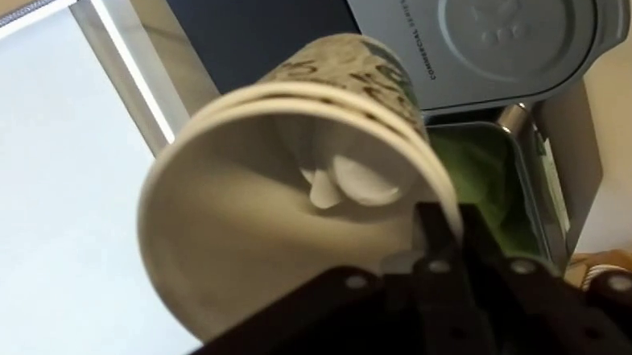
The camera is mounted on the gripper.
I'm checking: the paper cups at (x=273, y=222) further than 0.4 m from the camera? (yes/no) no
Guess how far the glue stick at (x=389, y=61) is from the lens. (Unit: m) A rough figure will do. The camera can't see the glue stick from here.
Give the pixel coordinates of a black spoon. I can't see the black spoon here.
